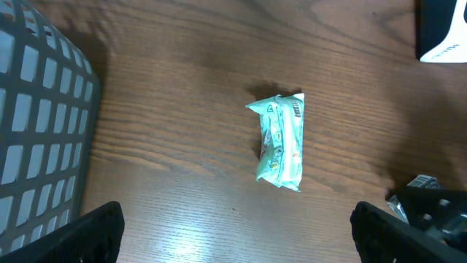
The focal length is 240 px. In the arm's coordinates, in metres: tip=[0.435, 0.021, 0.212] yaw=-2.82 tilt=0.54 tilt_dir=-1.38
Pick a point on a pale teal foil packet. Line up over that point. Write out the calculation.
Pale teal foil packet: pixel (279, 109)
Going straight down, the gripper lands at: (221, 171)
Gap right in the picture ≈ 0.067 m
Gap up in the picture ≈ 0.076 m
Picture right, in the arm's axes = (cos(yaw), sin(yaw)) = (cos(-2.82), sin(-2.82)) = (-0.949, -0.316)
Picture up, in the arm's axes = (-sin(yaw), cos(yaw)) = (0.316, -0.949)
Move = gap right × picture right + gap up × picture up = 0.067 × (-0.949, -0.316) + 0.076 × (0.316, -0.949) = (-0.040, -0.093) m
New position = tip + move = (0.435, 0.021) + (-0.040, -0.093) = (0.395, -0.072) m
Distance to move = √((-0.040)² + (-0.093)²) = 0.101 m
Already lined up (within 0.02 m)? 0.101 ≥ 0.02, so no
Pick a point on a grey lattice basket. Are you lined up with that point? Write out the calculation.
Grey lattice basket: pixel (49, 83)
Going straight down, the gripper lands at: (221, 171)
Gap right in the picture ≈ -0.141 m
Gap up in the picture ≈ 0.079 m
Picture right, in the arm's axes = (cos(yaw), sin(yaw)) = (cos(-2.82), sin(-2.82)) = (-0.949, -0.316)
Picture up, in the arm's axes = (-sin(yaw), cos(yaw)) = (0.316, -0.949)
Move = gap right × picture right + gap up × picture up = -0.141 × (-0.949, -0.316) + 0.079 × (0.316, -0.949) = (0.159, -0.030) m
New position = tip + move = (0.435, 0.021) + (0.159, -0.030) = (0.594, -0.009) m
Distance to move = √(0.159² + (-0.030)²) = 0.162 m
Lined up (within 0.02 m)? 0.162 ≥ 0.02, so no
